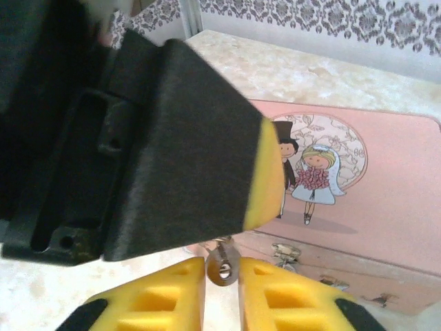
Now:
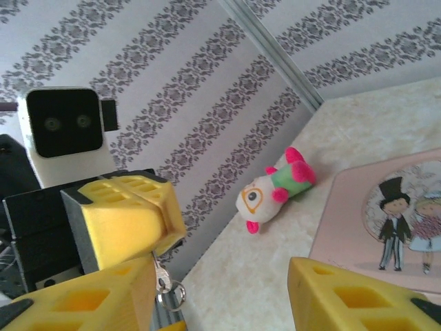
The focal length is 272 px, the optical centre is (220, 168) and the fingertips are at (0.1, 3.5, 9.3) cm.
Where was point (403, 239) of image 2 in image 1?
[287, 185]
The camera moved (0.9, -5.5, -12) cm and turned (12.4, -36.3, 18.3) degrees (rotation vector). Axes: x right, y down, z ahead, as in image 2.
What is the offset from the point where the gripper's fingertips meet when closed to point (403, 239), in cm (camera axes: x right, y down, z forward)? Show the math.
Match in image 1: (287, 185)
Lens distortion: small
Corrected for the turn = (287, 185) rotated by (-12.4, 36.3, -18.3) degrees = (568, 198)
Parallax in x = 568 − 403 = 165 px
Pixels from centre = 568 − 220 = 348 px
Depth = (focal length × move right − pixels from centre × move ahead) ÷ parallax = (272 × 0.9 − 348 × (-12)) ÷ 165 = (244.8 − (-4176)) ÷ 165 = 4420.8 ÷ 165 = 26.8 cm
Right of the camera ≈ 18.3 cm
Down from the camera ≈ 7.1 cm
From the fingertips = (right, down, depth) − fingertips = (18.3, 7.1, 26.8) − (0.1, 3.5, 9.3) = (18.2, 3.6, 17.5) cm
Between the fingers? no
